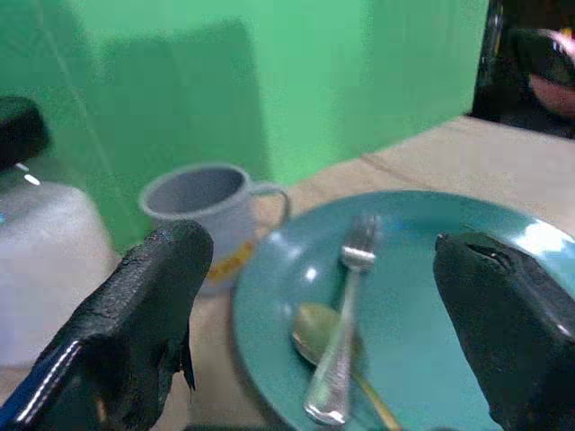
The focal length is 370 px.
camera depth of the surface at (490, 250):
3.2 inches
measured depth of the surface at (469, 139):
19.8 inches
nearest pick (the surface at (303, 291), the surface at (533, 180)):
the surface at (303, 291)
